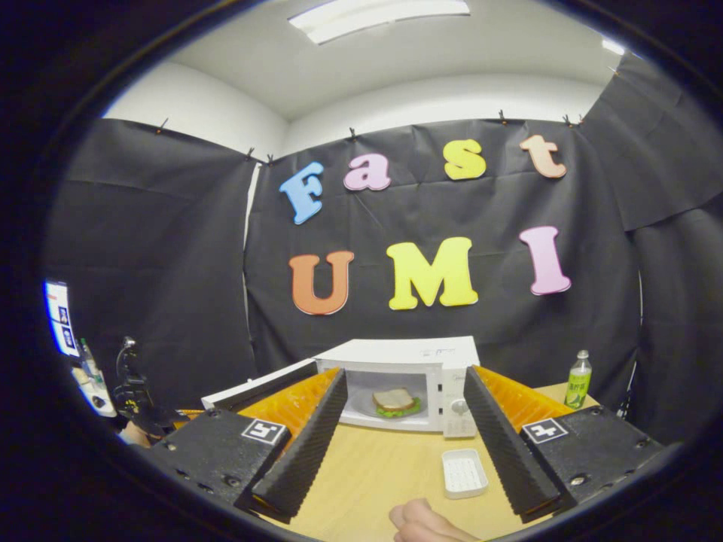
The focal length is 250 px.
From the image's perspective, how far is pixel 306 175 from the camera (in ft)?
3.744

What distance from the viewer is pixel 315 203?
111.0 cm

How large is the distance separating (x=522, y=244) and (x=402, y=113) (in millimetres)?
1261

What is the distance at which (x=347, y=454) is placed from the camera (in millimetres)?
416

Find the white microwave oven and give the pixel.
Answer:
(407, 382)

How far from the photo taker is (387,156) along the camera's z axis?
3.504 feet

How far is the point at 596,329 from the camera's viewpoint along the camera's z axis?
1.822 ft

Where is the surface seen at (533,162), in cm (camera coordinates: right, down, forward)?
(73.2, -55.9, 76.1)

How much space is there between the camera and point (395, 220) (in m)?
1.008

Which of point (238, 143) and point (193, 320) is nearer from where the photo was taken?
point (193, 320)

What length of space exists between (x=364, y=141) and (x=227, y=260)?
100.0 centimetres

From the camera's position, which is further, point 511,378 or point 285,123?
point 285,123

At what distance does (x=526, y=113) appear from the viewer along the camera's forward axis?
0.791 meters

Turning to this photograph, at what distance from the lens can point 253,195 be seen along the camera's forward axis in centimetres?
127.1

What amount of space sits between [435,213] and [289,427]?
0.991m

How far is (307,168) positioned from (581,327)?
1501mm

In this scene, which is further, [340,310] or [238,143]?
[238,143]

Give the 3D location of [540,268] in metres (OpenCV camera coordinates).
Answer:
(0.656, -0.015, 0.714)
